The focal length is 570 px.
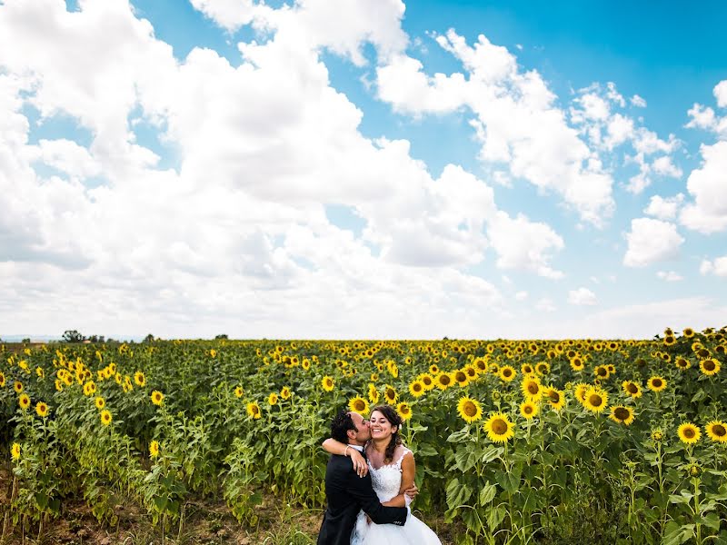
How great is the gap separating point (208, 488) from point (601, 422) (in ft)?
17.1

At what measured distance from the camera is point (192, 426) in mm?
7788

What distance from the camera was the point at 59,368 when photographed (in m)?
12.8

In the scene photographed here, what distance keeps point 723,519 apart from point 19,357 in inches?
673

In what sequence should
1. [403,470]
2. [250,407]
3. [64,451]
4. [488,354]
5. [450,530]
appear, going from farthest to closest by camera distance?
[488,354], [64,451], [250,407], [450,530], [403,470]

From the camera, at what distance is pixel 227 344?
25.3 metres

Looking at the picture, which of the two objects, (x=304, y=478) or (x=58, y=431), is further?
(x=58, y=431)

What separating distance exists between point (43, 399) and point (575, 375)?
9836 millimetres

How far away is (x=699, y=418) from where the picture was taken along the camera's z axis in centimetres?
882

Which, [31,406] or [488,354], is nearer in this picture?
[31,406]

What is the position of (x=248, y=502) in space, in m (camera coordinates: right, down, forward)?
(-1.40, 2.82, 6.92)

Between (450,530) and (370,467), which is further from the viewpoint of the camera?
(450,530)

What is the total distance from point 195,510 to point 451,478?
335cm

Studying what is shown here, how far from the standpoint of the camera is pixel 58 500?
295 inches

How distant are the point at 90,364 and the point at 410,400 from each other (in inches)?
478

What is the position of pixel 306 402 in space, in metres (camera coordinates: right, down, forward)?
(-0.78, 1.80, 7.78)

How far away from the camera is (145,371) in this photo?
11.6 metres

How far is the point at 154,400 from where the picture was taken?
28.6 ft

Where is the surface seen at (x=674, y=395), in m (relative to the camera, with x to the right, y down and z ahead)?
(4.83, 1.91, 8.69)

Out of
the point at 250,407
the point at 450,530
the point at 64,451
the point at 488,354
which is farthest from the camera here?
the point at 488,354

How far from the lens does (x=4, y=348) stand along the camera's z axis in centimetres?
1917

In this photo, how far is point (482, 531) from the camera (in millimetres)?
5815

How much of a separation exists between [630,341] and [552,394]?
1339cm
